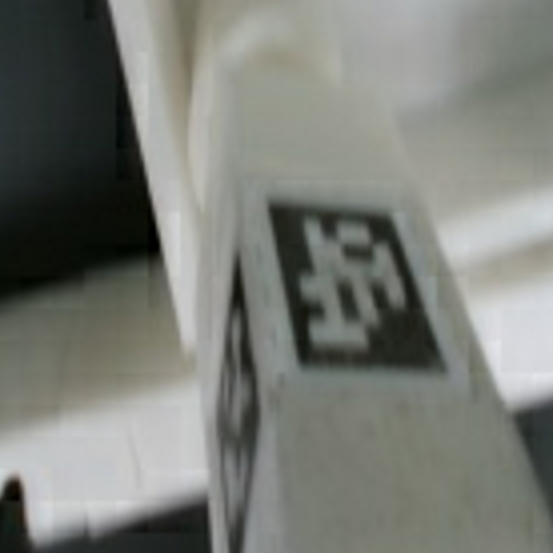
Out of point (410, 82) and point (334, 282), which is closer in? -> point (334, 282)
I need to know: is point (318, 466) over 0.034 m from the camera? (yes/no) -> yes
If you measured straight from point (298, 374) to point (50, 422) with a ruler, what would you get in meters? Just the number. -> 0.10
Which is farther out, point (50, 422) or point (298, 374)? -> point (50, 422)
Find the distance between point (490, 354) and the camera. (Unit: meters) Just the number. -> 0.15
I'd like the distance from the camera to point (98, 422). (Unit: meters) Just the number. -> 0.16
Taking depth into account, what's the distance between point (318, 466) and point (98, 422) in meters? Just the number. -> 0.10
